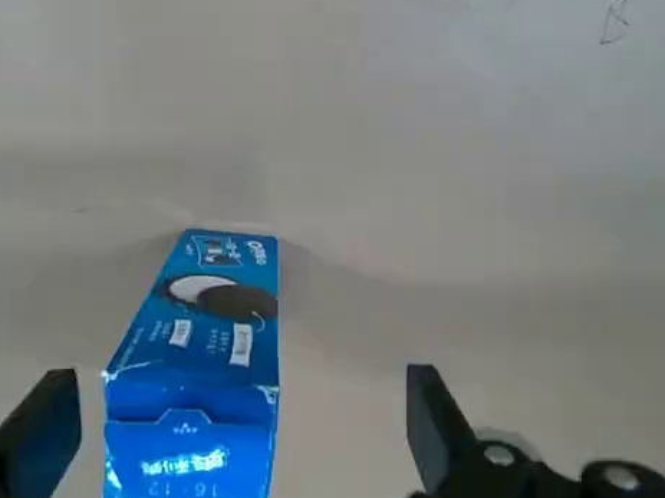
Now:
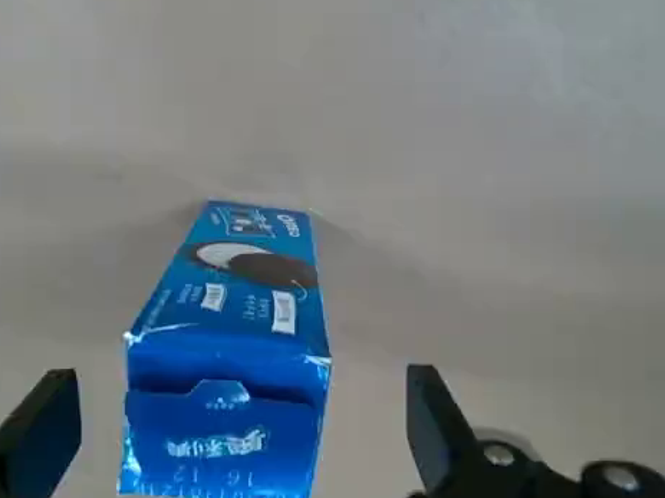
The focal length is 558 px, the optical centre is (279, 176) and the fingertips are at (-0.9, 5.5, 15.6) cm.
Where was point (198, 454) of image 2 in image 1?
[169, 471]
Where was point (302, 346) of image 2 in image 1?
[254, 377]
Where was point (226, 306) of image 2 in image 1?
[191, 341]
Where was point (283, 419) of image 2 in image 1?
[241, 439]
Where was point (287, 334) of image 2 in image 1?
[242, 366]
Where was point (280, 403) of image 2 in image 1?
[237, 427]
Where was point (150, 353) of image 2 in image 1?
[124, 388]
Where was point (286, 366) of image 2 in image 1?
[240, 395]
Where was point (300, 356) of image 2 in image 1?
[252, 386]
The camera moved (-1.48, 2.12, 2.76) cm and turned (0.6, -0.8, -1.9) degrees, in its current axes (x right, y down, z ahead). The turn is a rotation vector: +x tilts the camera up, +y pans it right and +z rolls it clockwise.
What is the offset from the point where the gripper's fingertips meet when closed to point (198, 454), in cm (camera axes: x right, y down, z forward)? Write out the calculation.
Match in image 1: (169, 471)
Lens distortion: small
Without the rotation = (169, 471) rotated by (-0.6, 0.8, 1.9) degrees = (167, 474)
Disparity in x = 167 - 198 = -31 px
Pixels from centre = 167 - 279 = -112 px
Depth = (focal length * move right - pixels from centre * move ahead) / disparity = (558 * (-1.48) - (-112) * 2.76) / (-31) = (-825.84 - (-309.12)) / (-31) = -516.72 / (-31) = 16.7 cm
Right of the camera = (x - centre x) * depth / focal length = (198 - 279) * 16.7 / 558 = -2.4 cm
Down from the camera = (y - centre y) * depth / focal length = (454 - 176) * 16.7 / 558 = 8.3 cm
Offset = (right, down, depth) - fingertips = (-2.4, 8.3, 16.7) - (-0.9, 5.5, 15.6) = (-1.5, 2.8, 1.1) cm
Would closing now pinch that exact spot? no
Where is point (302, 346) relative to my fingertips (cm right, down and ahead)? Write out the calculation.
Match in image 1: (254, 377)
Lens distortion: small
Without the rotation = (254, 377) rotated by (-0.6, 0.8, 1.9) degrees = (255, 383)
Disparity in x = 255 - 302 = -47 px
Pixels from centre = 255 - 279 = -24 px
Depth = (focal length * move right - pixels from centre * move ahead) / disparity = (558 * (-1.48) - (-24) * 2.76) / (-47) = (-825.84 - (-66.24)) / (-47) = -759.6 / (-47) = 16.2 cm
Right of the camera = (x - centre x) * depth / focal length = (302 - 279) * 16.2 / 558 = 0.7 cm
Down from the camera = (y - centre y) * depth / focal length = (346 - 176) * 16.2 / 558 = 4.9 cm
Offset = (right, down, depth) - fingertips = (0.7, 4.9, 16.2) - (-0.9, 5.5, 15.6) = (1.6, -0.6, 0.6) cm
Would closing now pinch that exact spot? maybe
